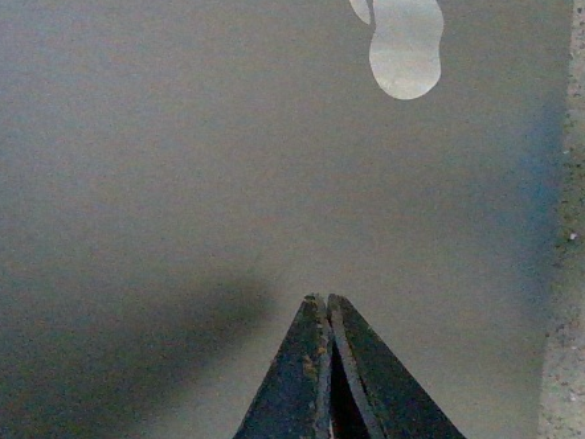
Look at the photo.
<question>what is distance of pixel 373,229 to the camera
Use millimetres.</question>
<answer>About 179 mm from the camera.</answer>
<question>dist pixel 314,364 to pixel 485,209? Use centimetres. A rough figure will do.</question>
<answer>14 cm</answer>
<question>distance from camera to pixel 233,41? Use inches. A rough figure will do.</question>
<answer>Approximately 5 in.</answer>
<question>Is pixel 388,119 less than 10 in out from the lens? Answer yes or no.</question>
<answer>Yes</answer>
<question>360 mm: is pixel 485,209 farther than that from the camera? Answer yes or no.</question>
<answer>No</answer>
